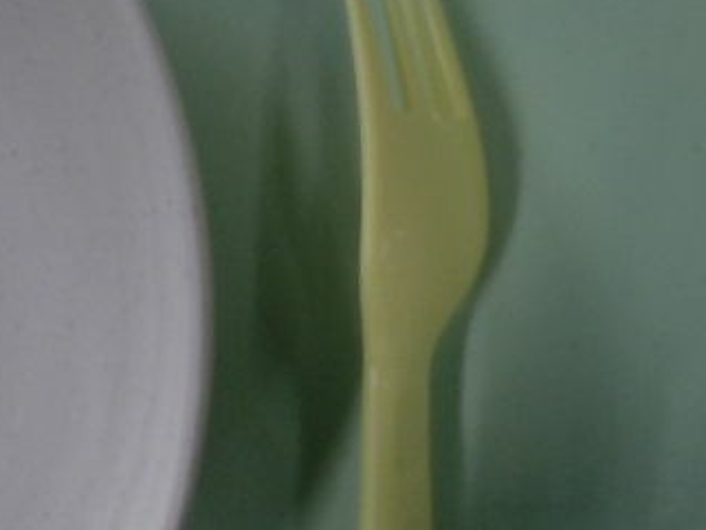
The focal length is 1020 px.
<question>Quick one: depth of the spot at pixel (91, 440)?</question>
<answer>0.164 metres</answer>
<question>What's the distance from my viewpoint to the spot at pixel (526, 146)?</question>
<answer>0.146 metres</answer>
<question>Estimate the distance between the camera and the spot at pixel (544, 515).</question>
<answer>0.150 metres</answer>
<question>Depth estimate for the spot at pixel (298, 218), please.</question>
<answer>0.156 metres</answer>
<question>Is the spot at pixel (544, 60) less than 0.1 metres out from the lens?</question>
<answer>nope</answer>
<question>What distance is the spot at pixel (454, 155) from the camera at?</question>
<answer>0.147 metres</answer>
